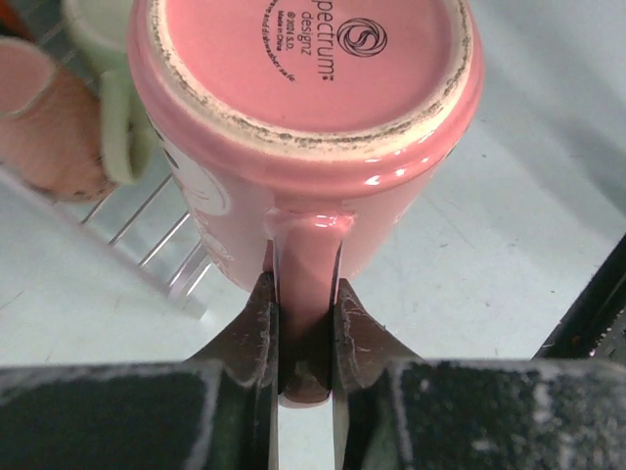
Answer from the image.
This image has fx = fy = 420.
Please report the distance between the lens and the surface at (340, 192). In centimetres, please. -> 8.6
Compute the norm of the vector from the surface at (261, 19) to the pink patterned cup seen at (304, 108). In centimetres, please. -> 2.6
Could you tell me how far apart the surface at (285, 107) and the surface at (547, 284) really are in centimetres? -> 35.0
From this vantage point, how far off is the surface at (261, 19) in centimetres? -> 9.5
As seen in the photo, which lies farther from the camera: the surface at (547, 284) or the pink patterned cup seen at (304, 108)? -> surface at (547, 284)
